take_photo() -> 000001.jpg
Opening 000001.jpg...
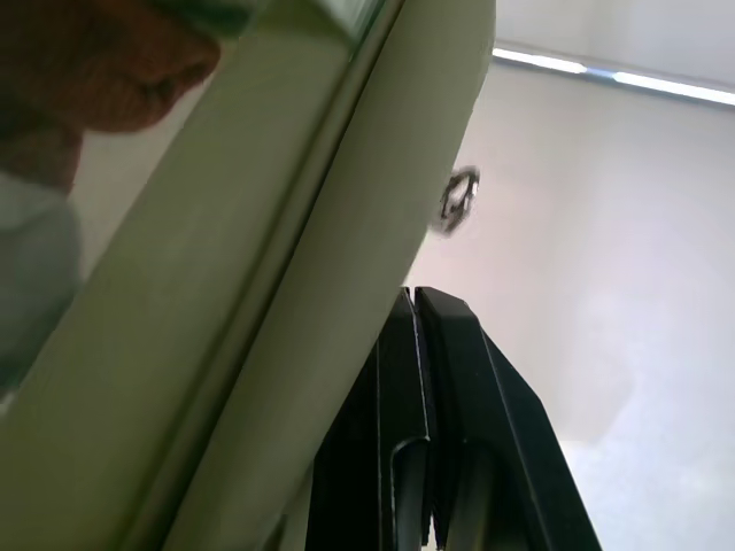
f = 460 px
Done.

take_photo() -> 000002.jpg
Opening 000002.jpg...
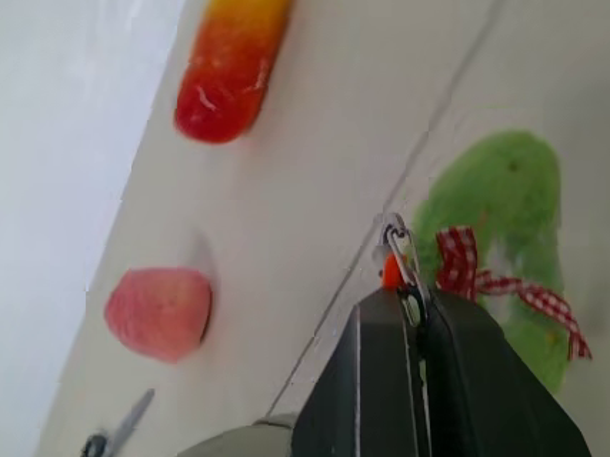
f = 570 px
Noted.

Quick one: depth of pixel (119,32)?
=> About 59.5 cm
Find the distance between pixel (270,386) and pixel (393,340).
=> About 23.5 cm
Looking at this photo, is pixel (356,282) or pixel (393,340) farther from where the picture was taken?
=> Pixel (356,282)
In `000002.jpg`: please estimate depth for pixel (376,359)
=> About 6.9 cm
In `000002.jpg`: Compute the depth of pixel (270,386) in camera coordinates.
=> About 29.5 cm
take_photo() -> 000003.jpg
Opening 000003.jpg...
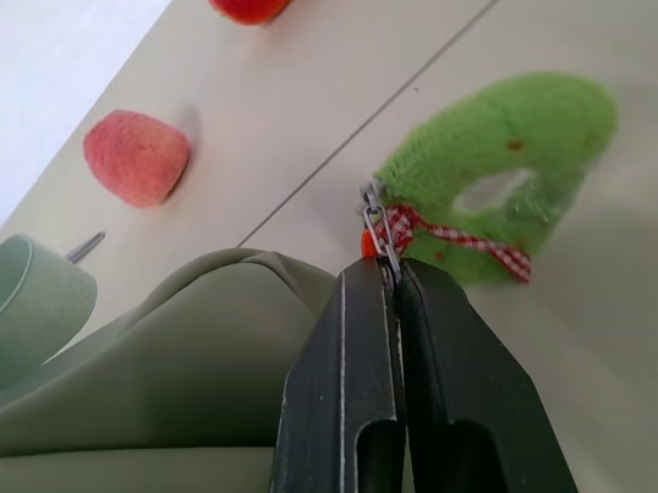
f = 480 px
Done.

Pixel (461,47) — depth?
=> About 20.6 cm
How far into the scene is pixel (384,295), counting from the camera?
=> About 7.7 cm
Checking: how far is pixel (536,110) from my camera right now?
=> About 11.3 cm
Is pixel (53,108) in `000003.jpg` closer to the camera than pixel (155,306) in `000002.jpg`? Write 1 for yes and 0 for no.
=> 0
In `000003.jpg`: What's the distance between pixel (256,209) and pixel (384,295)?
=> About 19.6 cm
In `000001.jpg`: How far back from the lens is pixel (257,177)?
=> About 6.6 cm
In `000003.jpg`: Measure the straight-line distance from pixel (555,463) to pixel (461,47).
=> About 19.0 cm
